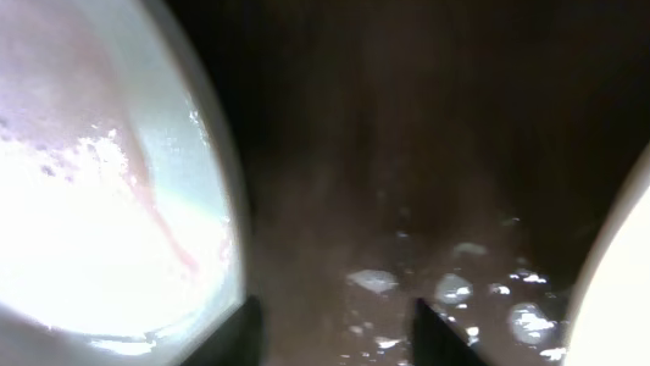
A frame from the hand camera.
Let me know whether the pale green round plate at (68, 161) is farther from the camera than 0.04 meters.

yes

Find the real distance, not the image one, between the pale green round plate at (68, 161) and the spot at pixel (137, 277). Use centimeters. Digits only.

4.0

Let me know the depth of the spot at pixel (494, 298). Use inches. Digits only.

3.9

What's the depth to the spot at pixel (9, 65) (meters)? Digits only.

0.097

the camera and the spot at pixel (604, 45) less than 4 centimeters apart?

no

